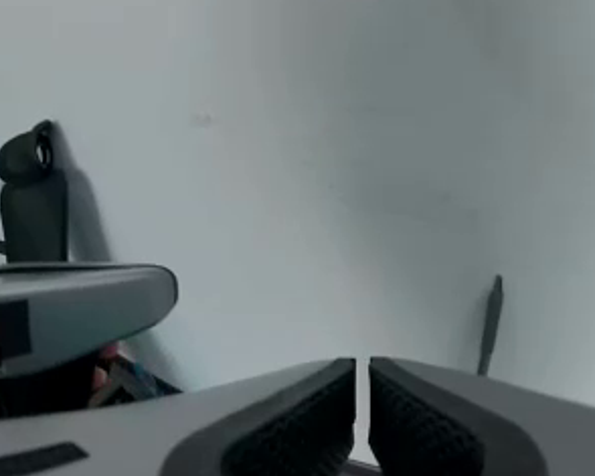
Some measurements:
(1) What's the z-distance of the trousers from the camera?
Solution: not in this picture
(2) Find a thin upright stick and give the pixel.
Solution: <490, 325>
